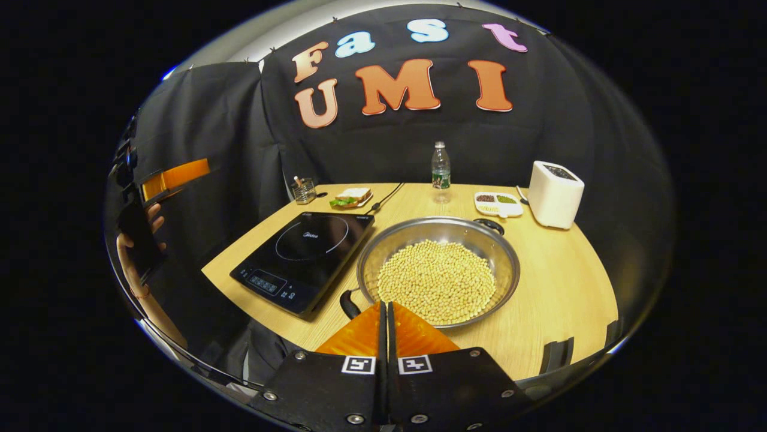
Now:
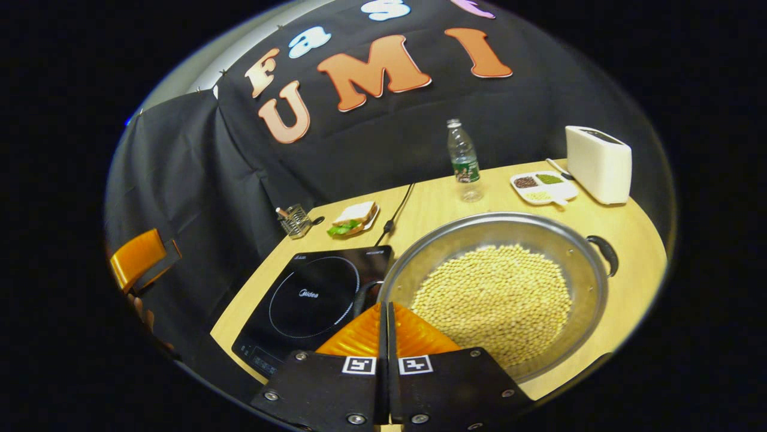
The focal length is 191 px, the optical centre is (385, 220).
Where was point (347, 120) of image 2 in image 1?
[366, 121]
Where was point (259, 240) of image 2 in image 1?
[262, 203]
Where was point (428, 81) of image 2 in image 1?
[437, 105]
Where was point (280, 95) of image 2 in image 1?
[318, 87]
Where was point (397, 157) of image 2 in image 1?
[396, 160]
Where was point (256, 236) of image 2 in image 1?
[261, 199]
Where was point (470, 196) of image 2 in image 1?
[440, 199]
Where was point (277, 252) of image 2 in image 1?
[282, 212]
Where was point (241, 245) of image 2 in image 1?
[247, 203]
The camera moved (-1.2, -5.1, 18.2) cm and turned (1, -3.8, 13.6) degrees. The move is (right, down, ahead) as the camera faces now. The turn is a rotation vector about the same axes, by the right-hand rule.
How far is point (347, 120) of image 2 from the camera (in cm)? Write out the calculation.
Match in image 1: (366, 121)
Lens distortion: too large to triangulate
Estimated depth ~ 62.9 cm
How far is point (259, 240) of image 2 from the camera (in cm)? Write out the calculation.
Match in image 1: (262, 203)
Lens distortion: too large to triangulate
Estimated depth ~ 84.0 cm
